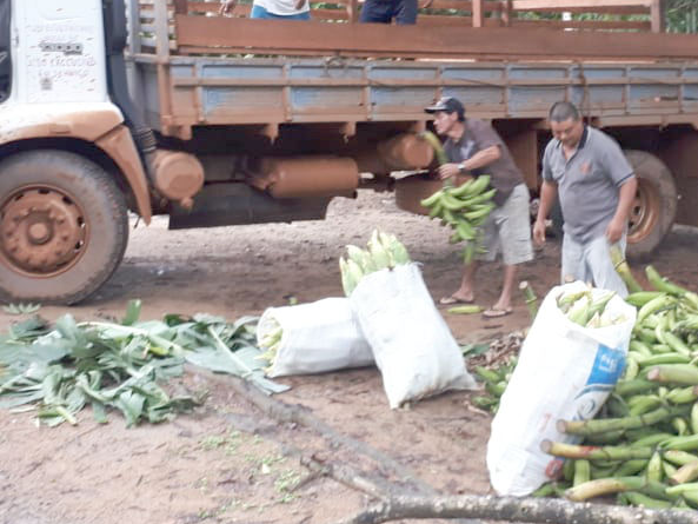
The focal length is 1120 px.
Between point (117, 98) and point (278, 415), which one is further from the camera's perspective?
point (117, 98)

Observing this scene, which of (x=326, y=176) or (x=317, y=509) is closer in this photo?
(x=317, y=509)

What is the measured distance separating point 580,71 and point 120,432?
15.7ft

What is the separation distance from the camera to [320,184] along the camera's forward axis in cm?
792

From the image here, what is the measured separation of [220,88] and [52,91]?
1.06 meters

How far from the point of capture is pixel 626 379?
4376 mm

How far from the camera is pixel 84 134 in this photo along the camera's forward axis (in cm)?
728

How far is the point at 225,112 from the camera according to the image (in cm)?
725

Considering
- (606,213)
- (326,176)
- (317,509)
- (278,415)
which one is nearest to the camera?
(317,509)

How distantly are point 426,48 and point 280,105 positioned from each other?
1230 millimetres

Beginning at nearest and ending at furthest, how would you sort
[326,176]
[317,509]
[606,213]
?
1. [317,509]
2. [606,213]
3. [326,176]

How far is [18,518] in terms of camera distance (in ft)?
14.1

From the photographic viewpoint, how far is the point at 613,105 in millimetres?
8654

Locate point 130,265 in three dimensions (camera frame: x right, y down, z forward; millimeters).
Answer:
(-1730, 18, 9199)

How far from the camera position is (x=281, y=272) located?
9000mm

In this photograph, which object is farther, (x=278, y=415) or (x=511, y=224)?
(x=511, y=224)

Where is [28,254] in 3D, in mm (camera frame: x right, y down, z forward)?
(-2026, -56, 7421)

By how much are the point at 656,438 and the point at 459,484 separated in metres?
0.84

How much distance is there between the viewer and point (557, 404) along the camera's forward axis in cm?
422

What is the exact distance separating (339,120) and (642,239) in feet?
10.5

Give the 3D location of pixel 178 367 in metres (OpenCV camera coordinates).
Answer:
(-0.87, 0.54, 5.96)

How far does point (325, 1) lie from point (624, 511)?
751 cm

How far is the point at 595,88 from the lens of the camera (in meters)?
8.53
